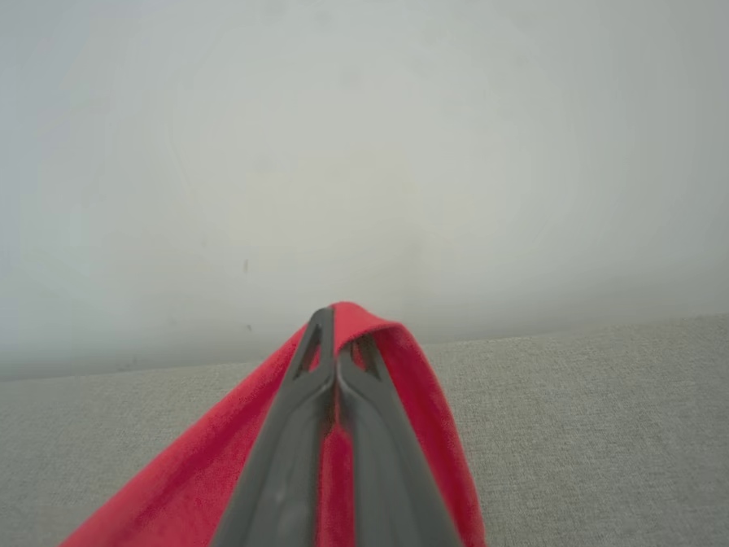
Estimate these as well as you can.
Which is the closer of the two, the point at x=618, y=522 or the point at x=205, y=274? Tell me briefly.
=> The point at x=618, y=522 is closest.
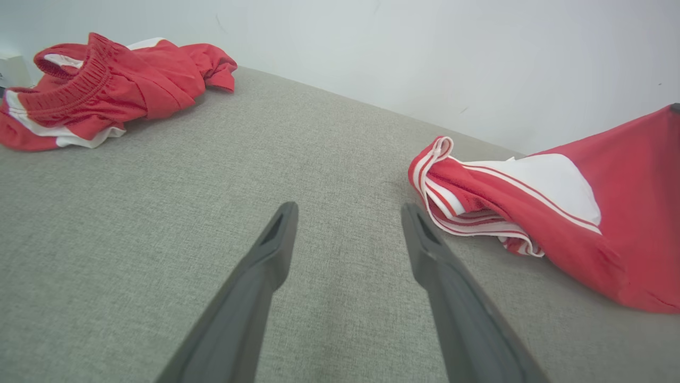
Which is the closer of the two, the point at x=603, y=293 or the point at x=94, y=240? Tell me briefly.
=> The point at x=94, y=240 is closest.
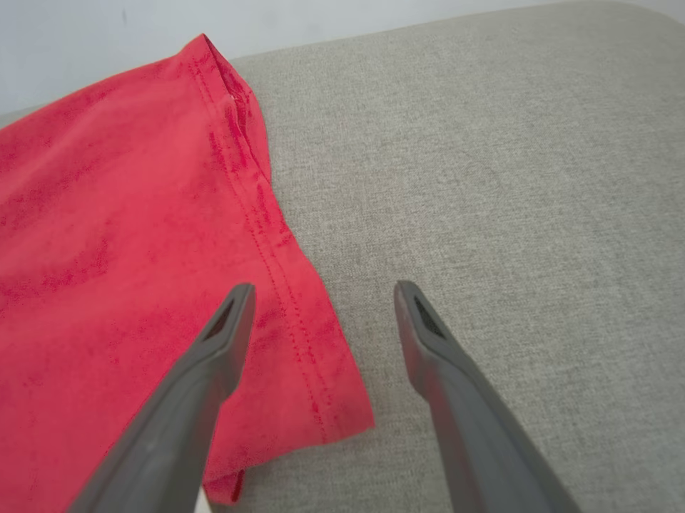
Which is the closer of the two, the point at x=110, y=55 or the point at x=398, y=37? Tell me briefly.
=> The point at x=398, y=37 is closest.
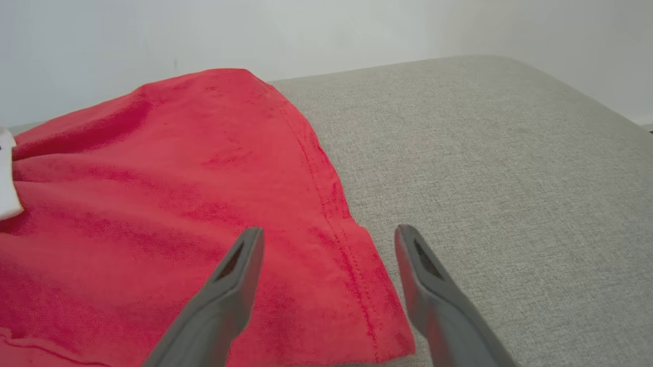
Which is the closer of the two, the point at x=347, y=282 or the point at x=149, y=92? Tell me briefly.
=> The point at x=347, y=282 is closest.
